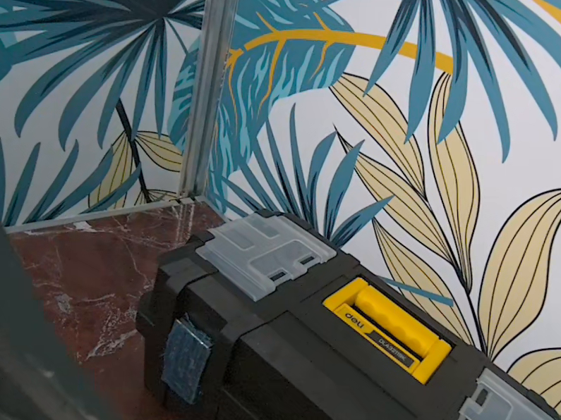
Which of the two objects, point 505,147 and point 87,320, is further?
point 87,320

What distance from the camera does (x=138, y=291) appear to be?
0.67 metres

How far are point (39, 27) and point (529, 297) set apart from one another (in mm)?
665

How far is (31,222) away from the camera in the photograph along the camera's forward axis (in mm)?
799

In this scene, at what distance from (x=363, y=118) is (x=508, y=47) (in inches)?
7.96

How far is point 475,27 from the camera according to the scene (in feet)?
1.73

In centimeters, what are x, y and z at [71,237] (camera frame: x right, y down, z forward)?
(-28.2, 4.2, 72.2)

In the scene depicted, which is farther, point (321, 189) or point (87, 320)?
point (321, 189)

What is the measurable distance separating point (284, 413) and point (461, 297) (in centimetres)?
29.6

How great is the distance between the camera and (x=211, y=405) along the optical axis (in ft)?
1.48

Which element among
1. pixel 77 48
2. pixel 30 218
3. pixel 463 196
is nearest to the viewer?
pixel 463 196

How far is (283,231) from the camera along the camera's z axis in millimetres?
525

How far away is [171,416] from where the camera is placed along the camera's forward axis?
519mm

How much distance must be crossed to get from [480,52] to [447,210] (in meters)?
0.17

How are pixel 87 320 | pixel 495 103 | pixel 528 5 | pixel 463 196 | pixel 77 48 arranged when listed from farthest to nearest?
1. pixel 77 48
2. pixel 87 320
3. pixel 463 196
4. pixel 495 103
5. pixel 528 5

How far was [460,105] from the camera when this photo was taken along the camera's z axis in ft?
1.80

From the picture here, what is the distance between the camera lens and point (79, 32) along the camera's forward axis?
0.71m

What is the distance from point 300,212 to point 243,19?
283 millimetres

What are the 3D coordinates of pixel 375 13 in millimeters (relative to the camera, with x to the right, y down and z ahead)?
(123, -223, 619)

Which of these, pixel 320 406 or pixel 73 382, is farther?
pixel 320 406

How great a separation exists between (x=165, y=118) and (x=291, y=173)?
0.24m

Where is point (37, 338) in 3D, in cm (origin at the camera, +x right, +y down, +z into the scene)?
(-4.9, 2.6, 10.5)

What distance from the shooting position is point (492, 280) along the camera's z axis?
539mm
